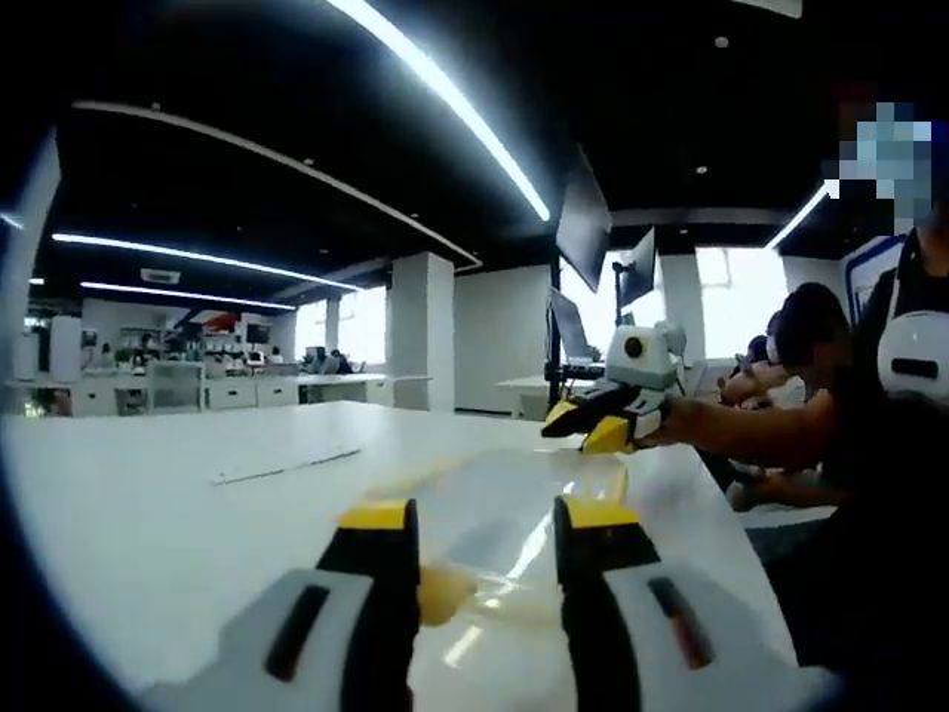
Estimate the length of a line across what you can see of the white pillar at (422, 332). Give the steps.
Actual span ≈ 102.7 cm
Opposite edges: (387, 333), (453, 332)
Apparent span = √((453 − 387)² + (333 − 332)²) = 66 px
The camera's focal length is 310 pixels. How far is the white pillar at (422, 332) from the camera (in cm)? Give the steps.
Distance = focal length × actual span / apparent span = 310 × 102.7 / 66 = 482.4 cm
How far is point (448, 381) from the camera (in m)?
4.846
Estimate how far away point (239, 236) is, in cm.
308.8
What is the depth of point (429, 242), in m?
4.394
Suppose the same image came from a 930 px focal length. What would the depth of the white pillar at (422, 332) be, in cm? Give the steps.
Distance = focal length × actual span / apparent span = 930 × 102.7 / 66 = 1447.1 cm
